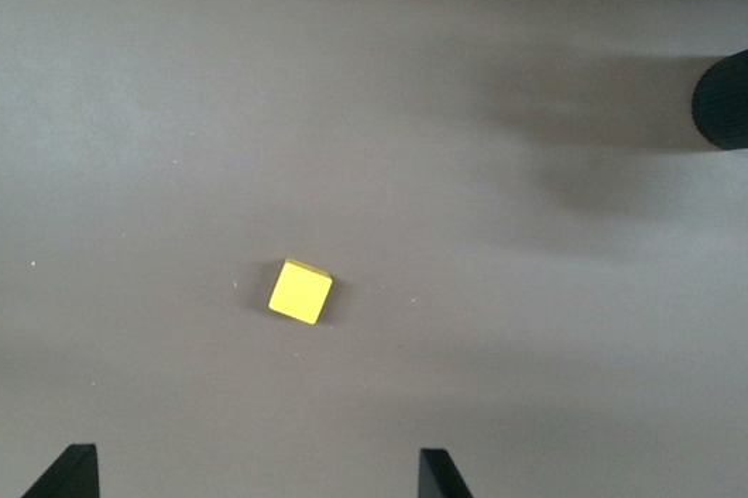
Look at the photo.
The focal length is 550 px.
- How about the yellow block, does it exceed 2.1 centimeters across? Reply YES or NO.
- YES
